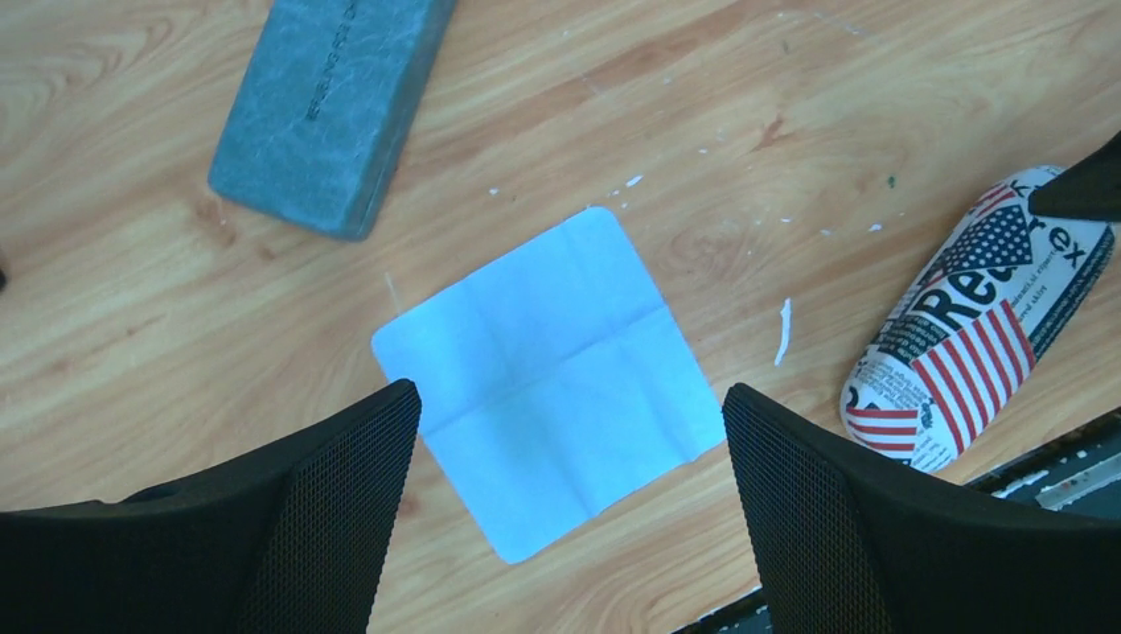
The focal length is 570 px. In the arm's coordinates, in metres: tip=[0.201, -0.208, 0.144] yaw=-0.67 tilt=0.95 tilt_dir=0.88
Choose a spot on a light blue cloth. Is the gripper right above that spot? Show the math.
Light blue cloth: at (555, 377)
Going straight down, the gripper lands at: (561, 381)
Error right in the image ≈ -0.003 m
Error up in the image ≈ 0.003 m
Image right, in the arm's axes = (cos(yaw), sin(yaw)) = (cos(-0.67), sin(-0.67)) = (0.784, -0.621)
Image up, in the arm's axes = (-sin(yaw), cos(yaw)) = (0.621, 0.784)
Move = error right × image right + error up × image up = -0.003 × (0.784, -0.621) + 0.003 × (0.621, 0.784) = (0.000, 0.004) m
Target = tip + move = (0.201, -0.208) + (0.000, 0.004) = (0.201, -0.204) m
Length of the move = √(0.000² + 0.004²) = 0.004 m
Lined up (within 0.02 m)? 0.004 < 0.02, so yes
